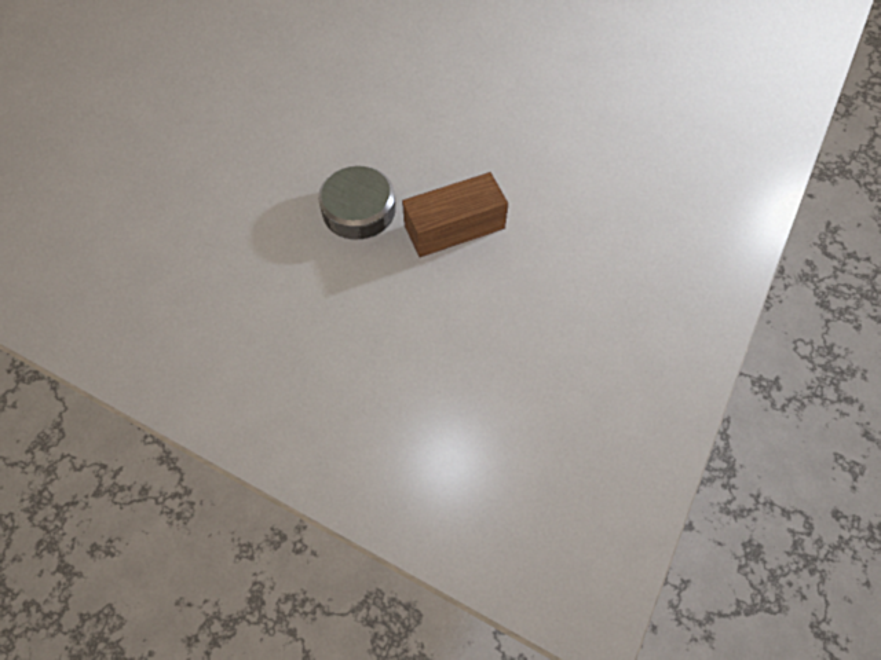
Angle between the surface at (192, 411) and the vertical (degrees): 90°
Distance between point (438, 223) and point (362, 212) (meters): 0.087 m
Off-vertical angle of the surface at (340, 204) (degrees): 90°
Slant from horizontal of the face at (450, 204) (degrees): 0°
